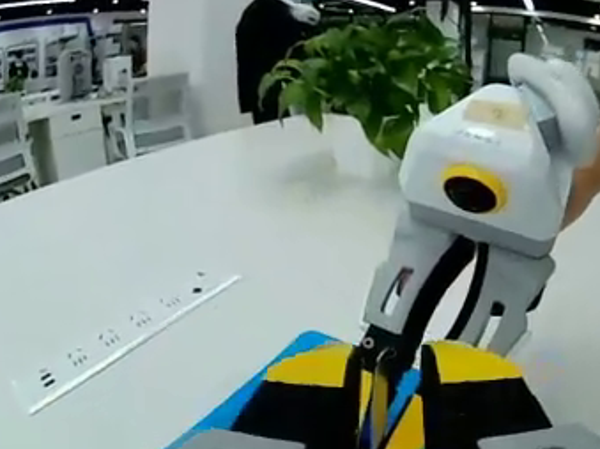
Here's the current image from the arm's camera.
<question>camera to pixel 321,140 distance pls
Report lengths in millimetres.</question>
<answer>Looks like 1032 millimetres.</answer>
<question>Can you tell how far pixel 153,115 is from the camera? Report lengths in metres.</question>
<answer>The depth is 2.43 metres.</answer>
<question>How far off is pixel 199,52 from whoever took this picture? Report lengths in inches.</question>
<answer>It's about 108 inches away.</answer>
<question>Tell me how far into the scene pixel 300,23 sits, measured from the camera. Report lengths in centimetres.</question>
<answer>About 142 centimetres.</answer>
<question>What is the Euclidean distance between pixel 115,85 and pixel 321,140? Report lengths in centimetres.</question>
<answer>About 278 centimetres, straight-line.</answer>
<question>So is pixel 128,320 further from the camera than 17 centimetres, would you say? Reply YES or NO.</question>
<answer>YES.</answer>
